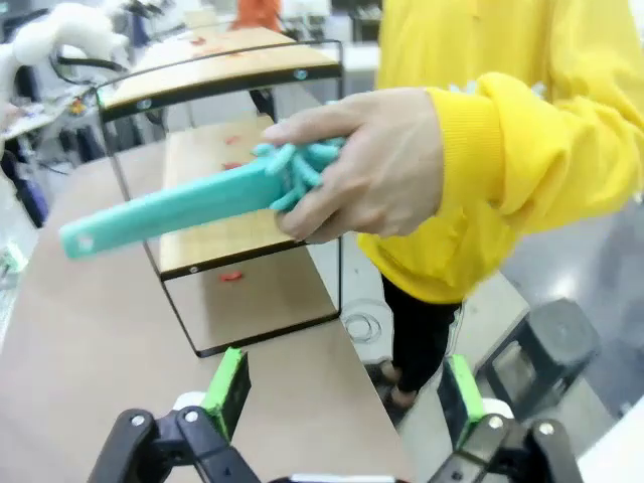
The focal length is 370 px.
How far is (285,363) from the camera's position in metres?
0.464

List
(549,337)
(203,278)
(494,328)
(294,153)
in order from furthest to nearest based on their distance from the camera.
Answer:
1. (494,328)
2. (549,337)
3. (203,278)
4. (294,153)

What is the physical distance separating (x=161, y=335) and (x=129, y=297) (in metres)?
0.138

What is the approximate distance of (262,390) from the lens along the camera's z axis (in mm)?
438

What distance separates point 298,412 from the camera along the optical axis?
0.409 meters

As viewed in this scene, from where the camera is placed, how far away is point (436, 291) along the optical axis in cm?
65.8

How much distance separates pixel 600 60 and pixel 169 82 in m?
0.437

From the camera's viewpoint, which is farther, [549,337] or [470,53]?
[549,337]

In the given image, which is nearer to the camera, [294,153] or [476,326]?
[294,153]

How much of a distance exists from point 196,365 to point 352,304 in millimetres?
1118

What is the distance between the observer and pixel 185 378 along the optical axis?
1.532 ft

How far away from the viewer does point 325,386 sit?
429 mm

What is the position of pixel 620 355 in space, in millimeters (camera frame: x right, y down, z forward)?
(1211, 409, 1048)

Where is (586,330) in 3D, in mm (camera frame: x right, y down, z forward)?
(863, 248, 925)

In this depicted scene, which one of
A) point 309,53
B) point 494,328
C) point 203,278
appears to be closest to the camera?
point 309,53

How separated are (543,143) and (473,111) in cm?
5.6

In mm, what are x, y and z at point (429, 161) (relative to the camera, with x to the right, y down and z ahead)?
(75, -59, 227)

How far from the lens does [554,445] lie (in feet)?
0.236

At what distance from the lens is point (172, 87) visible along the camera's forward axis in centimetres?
29.0

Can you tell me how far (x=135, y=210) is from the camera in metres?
0.227

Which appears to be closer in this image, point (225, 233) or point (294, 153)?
point (294, 153)

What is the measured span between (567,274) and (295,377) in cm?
154.4

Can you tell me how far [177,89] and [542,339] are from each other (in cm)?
110.5
